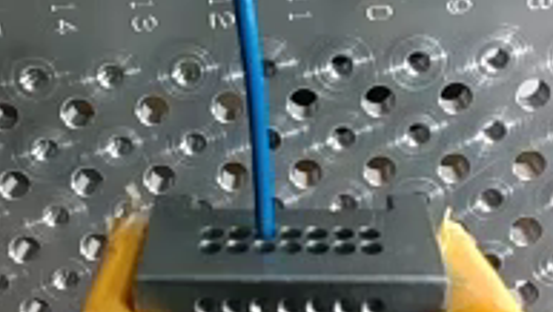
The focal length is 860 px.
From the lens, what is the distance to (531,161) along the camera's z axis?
0.233 meters

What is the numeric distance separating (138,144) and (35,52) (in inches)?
1.41

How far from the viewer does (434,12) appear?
21.7 cm

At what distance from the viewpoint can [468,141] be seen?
23.0cm

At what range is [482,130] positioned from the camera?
0.752ft

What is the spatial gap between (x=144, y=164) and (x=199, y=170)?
1.5 cm

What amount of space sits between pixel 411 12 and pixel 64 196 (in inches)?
4.17

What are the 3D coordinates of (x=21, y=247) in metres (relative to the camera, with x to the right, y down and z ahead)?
(-0.073, 0.026, 0.247)

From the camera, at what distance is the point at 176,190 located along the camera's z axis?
23.8cm

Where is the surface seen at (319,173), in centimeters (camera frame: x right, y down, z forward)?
(1.2, 0.5, 23.6)

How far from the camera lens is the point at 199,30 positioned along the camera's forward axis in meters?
0.219

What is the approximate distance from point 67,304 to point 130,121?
0.060 meters

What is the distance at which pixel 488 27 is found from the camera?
21.8 centimetres

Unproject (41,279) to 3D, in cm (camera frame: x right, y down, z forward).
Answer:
(-6.7, 3.5, 24.8)

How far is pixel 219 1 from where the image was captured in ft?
0.710

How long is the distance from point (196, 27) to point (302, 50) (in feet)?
0.091

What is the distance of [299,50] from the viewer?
221 millimetres
